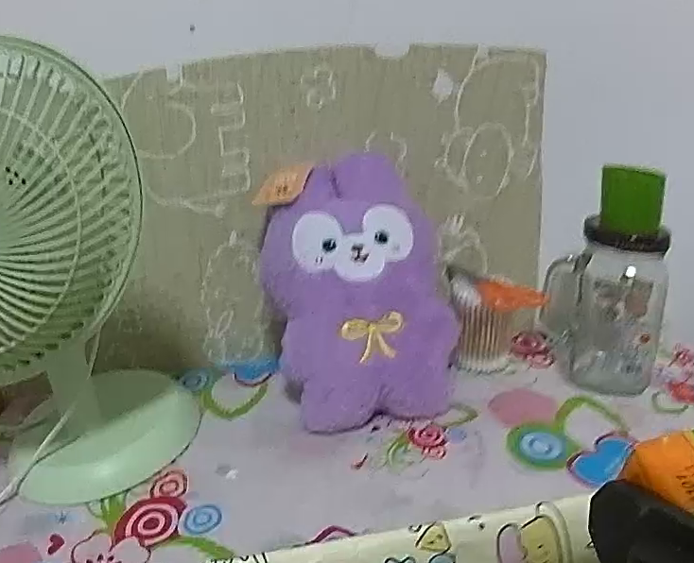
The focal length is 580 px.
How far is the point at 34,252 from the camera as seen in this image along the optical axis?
0.927ft

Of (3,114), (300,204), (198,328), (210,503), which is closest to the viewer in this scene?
(3,114)

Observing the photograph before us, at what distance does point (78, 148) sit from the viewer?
28.4 cm

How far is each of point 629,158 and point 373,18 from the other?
27.6 cm

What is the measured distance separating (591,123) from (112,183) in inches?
16.59

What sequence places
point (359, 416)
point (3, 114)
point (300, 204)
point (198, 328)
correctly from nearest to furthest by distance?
1. point (3, 114)
2. point (359, 416)
3. point (300, 204)
4. point (198, 328)

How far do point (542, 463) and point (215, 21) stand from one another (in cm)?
43.3

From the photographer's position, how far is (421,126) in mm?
501

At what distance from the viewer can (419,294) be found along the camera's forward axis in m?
0.432

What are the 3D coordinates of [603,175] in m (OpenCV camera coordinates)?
(0.192, -0.091, 0.414)

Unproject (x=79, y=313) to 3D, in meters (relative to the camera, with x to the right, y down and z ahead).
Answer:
(-0.160, 0.011, 0.324)

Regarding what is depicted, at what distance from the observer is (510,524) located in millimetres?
193

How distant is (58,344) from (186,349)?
0.217m

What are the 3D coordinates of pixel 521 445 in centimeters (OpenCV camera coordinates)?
(12.5, 11.4, 39.0)

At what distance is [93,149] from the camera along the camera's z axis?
0.952 feet

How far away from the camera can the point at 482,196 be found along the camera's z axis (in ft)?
1.725

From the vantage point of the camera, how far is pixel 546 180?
52.6cm

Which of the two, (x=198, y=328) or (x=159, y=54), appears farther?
(x=198, y=328)

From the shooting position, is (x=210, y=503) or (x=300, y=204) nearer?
(x=210, y=503)

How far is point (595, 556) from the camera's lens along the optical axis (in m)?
0.201

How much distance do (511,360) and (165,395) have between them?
30.4cm

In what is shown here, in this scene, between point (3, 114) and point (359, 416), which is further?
point (359, 416)

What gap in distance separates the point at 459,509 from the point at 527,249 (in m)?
0.293
